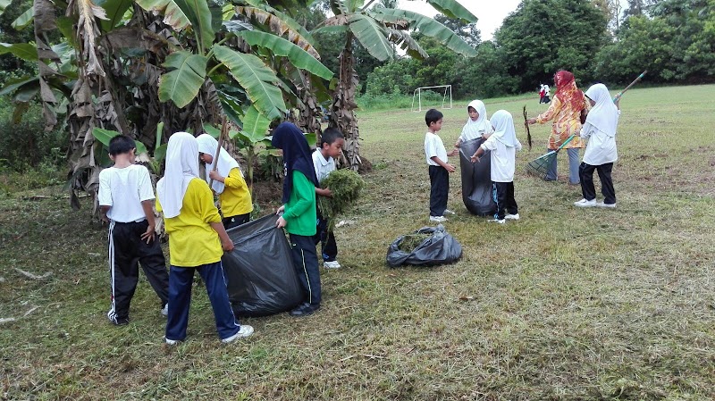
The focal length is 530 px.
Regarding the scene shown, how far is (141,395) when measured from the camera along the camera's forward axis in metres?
3.34

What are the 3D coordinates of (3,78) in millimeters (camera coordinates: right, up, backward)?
(-9178, 3171, -13602)

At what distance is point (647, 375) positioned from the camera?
10.4 ft

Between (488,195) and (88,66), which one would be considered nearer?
(88,66)

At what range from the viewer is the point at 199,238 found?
3691 millimetres

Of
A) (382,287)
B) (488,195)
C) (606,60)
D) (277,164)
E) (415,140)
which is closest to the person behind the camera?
(382,287)

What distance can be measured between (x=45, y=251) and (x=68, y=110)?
1.99m

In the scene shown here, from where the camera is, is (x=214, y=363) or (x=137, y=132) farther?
(x=137, y=132)

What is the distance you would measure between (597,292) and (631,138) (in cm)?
973

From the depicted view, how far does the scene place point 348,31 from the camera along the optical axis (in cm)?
957

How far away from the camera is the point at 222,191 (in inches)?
199

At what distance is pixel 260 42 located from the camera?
6.96 m

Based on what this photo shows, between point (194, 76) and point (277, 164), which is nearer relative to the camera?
point (194, 76)

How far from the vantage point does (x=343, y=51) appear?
10.4 m

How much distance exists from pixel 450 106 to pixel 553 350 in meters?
30.1

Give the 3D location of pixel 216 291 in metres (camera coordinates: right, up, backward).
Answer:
(-1.02, -0.66, -3.82)

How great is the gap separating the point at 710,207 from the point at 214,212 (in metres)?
6.24

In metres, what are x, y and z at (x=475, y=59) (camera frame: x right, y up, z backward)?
(8.96, 10.68, -39.72)

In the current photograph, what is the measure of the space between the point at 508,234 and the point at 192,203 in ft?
12.8

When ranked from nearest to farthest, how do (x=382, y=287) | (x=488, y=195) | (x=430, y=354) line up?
(x=430, y=354) → (x=382, y=287) → (x=488, y=195)

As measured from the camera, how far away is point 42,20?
611 centimetres

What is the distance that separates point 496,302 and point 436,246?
111 centimetres

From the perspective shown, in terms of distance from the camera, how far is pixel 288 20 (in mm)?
8164
